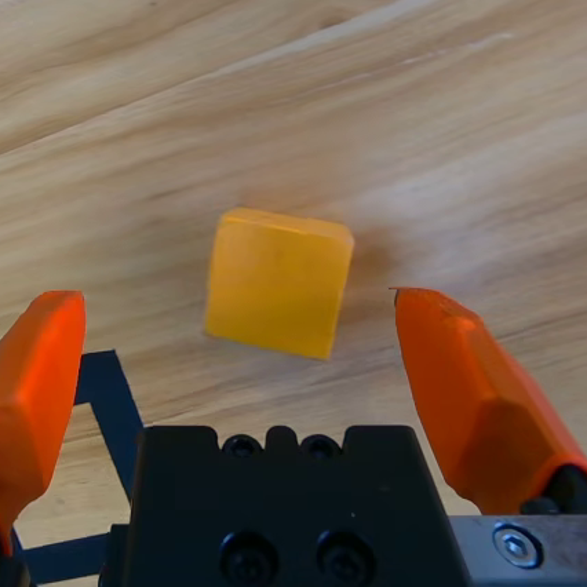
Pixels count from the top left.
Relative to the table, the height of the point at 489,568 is 13 centimetres.
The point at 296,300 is 4 centimetres above the table.
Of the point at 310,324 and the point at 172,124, the point at 172,124 is lower.
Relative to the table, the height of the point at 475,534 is 13 centimetres.
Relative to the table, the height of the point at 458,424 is 9 centimetres.
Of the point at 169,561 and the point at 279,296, the point at 279,296 is lower.
